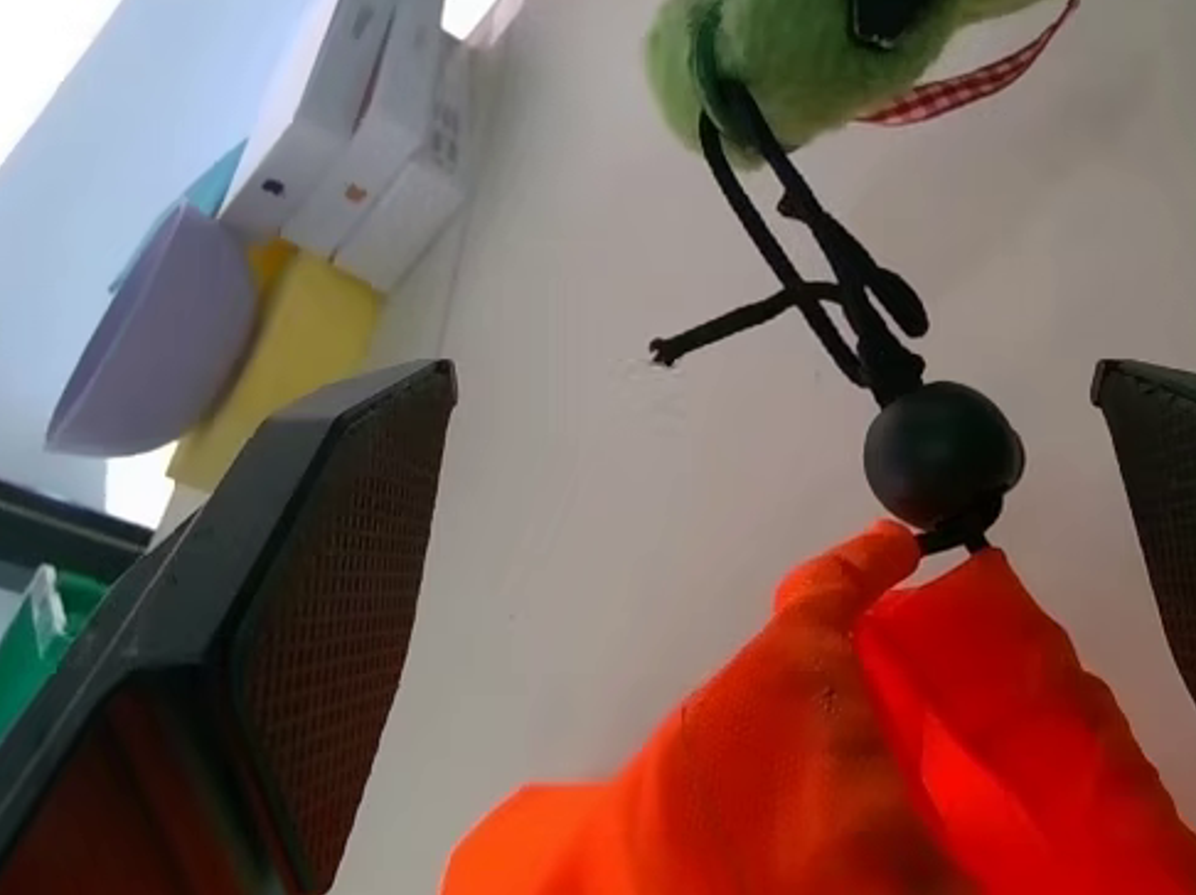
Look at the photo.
1. Planning a pinch grasp on the black bead: how wide is it?
0.018 metres
